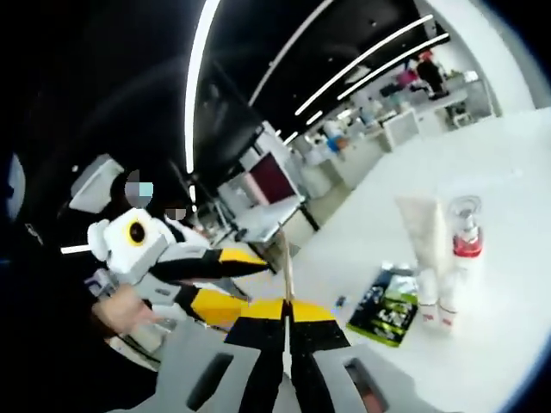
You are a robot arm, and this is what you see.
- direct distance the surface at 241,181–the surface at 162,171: 2.18 m
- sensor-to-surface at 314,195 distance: 3.69 m
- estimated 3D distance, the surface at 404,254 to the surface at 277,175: 0.58 m
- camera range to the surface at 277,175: 0.75 m
